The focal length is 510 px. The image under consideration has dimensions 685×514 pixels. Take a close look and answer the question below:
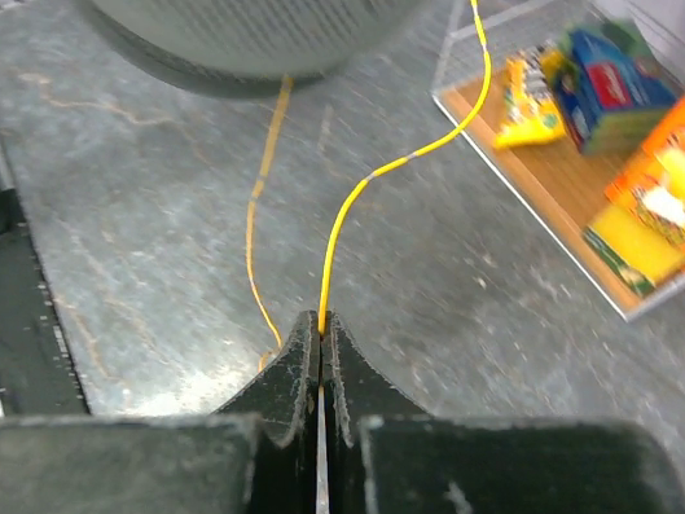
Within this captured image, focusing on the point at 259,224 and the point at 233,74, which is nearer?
the point at 233,74

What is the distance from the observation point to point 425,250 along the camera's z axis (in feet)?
1.578

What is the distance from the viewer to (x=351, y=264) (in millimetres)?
473

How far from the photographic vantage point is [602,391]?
0.424 m

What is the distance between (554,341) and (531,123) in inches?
8.34

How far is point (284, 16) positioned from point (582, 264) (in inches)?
14.59

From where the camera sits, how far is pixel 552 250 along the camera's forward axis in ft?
1.585

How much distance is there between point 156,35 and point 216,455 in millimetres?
208

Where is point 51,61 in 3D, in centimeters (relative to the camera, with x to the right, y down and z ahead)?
(-34.4, -23.1, 58.6)

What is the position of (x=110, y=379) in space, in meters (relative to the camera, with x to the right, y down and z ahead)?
(-0.197, 0.104, 0.420)

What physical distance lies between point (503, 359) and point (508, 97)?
0.885 ft

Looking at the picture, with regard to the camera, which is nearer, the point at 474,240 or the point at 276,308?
the point at 276,308

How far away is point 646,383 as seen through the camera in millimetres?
428

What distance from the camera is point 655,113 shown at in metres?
0.469

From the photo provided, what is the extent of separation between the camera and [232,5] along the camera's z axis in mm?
209

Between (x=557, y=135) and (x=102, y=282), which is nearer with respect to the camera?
(x=102, y=282)

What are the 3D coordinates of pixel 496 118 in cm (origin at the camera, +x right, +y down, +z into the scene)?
(16.2, -14.5, 53.7)

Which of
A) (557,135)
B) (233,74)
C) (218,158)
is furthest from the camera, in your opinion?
(218,158)

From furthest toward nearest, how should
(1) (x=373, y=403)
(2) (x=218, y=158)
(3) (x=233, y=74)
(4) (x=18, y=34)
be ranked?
1. (4) (x=18, y=34)
2. (2) (x=218, y=158)
3. (3) (x=233, y=74)
4. (1) (x=373, y=403)

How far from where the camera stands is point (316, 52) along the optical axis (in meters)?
0.224

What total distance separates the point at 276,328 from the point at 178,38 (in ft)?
0.930

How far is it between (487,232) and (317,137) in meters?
0.201

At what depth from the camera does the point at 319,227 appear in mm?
490
